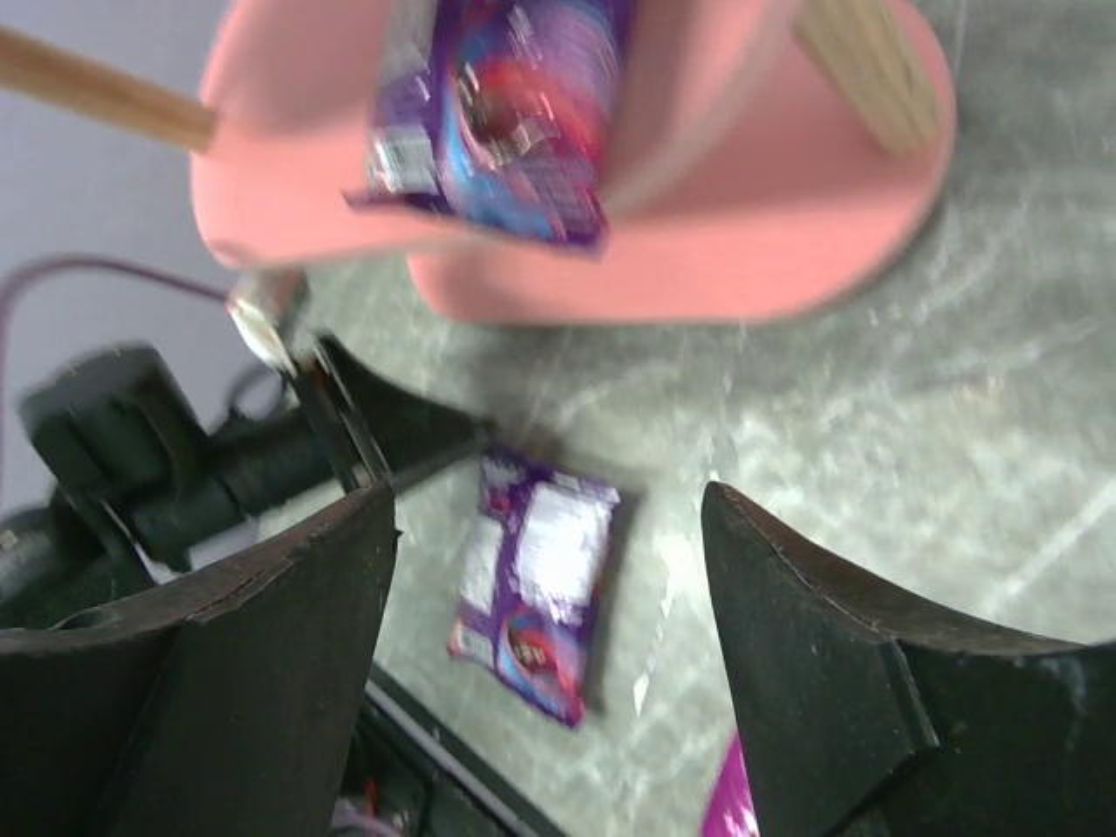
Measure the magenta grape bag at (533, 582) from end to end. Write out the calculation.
Real size ≈ 14.9 cm
Edge pixels: (514, 690), (553, 470)
Size in pixels = √((553 - 514)² + (690 - 470)²) = 223 px
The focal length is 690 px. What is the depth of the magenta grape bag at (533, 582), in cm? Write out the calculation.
Distance from the camera = focal length · real size / size in pixels = 690 · 14.9 / 223 = 46.1 cm
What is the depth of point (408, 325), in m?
0.596
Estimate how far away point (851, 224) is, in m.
0.325
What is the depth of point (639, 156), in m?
0.204
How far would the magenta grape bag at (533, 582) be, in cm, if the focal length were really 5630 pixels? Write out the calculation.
Distance from the camera = focal length · real size / size in pixels = 5630 · 14.9 / 223 = 376.2 cm
